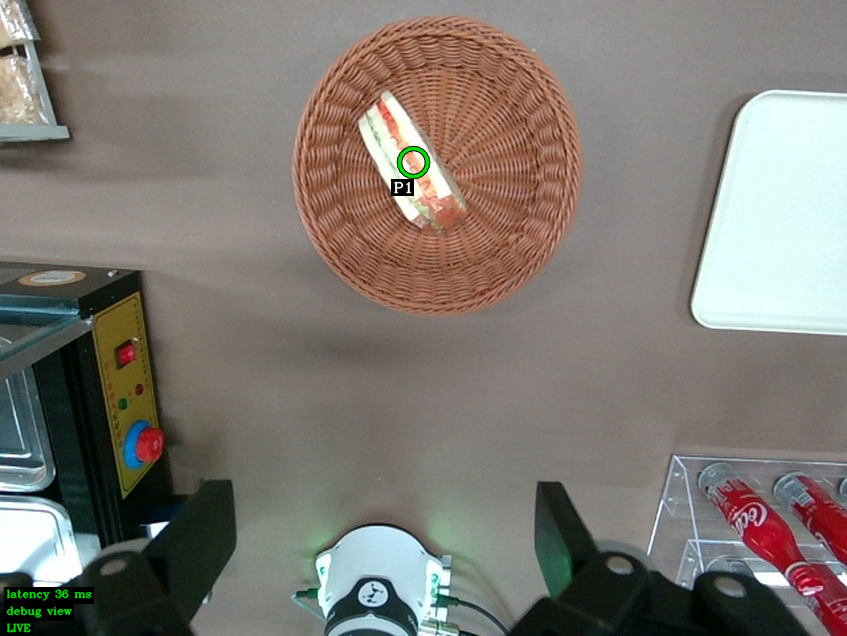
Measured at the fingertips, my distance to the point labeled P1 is 36.7 centimetres.
